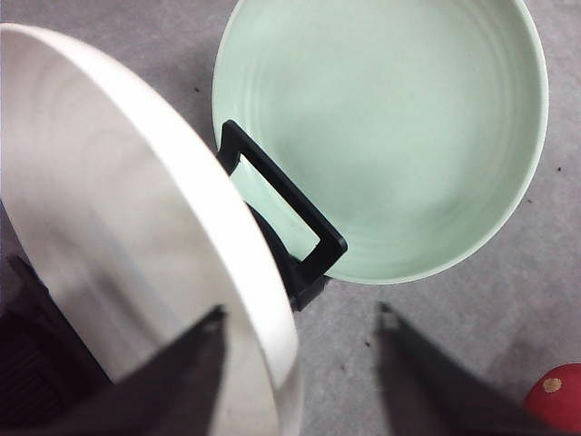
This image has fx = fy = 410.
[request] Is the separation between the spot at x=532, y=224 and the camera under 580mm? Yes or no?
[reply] yes
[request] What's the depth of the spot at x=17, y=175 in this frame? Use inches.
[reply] approximately 8.4in
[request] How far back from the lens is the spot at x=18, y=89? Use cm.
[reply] approximately 15.9cm
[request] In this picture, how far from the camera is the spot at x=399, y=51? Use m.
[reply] approximately 0.236m
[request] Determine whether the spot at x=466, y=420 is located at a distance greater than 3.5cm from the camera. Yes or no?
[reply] yes
